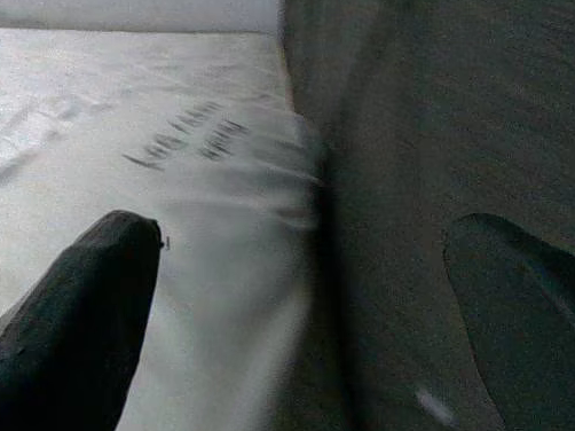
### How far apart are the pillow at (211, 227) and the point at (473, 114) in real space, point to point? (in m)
About 0.176 meters

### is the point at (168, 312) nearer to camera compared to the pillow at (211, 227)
Yes

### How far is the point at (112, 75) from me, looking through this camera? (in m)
About 0.961 meters

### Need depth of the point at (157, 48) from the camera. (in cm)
About 110.7 centimeters

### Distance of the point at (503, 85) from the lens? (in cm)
About 17.4 centimeters

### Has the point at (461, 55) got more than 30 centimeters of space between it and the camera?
No

